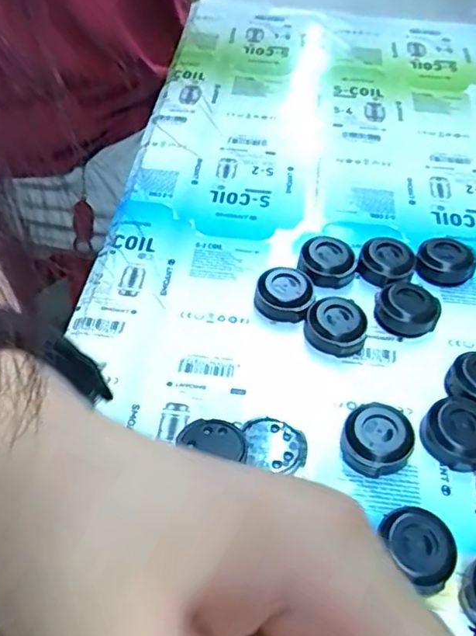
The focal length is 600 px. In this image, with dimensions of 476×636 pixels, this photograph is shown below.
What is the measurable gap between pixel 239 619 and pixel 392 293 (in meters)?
0.231

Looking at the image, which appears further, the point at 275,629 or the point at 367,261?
the point at 367,261

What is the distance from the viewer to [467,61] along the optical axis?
20.53 inches

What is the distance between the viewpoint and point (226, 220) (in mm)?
361

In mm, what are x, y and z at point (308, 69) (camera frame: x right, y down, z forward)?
(58, -203, 500)

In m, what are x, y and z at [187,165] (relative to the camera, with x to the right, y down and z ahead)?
(-0.034, -0.101, 0.402)

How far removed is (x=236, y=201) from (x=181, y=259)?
0.062 m

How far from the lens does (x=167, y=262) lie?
0.335 metres

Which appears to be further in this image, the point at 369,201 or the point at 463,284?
the point at 369,201

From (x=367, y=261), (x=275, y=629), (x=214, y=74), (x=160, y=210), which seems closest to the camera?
(x=275, y=629)

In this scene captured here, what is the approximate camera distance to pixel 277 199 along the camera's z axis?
37.8 centimetres

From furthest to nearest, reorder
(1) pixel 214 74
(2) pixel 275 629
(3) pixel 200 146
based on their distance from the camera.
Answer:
1. (1) pixel 214 74
2. (3) pixel 200 146
3. (2) pixel 275 629

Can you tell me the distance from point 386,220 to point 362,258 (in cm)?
5.2

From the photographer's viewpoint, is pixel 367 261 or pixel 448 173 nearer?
pixel 367 261

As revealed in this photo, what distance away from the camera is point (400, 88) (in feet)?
1.555

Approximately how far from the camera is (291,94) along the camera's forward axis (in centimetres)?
46.7

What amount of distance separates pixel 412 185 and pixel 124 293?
19.9cm

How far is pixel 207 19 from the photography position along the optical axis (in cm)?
54.4

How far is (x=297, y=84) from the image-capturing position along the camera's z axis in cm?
48.0

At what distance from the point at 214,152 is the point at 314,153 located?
6.8 cm

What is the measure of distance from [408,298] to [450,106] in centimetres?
23.0

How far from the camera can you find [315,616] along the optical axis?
95 mm

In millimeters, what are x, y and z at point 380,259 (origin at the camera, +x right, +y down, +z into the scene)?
(76, -31, 326)
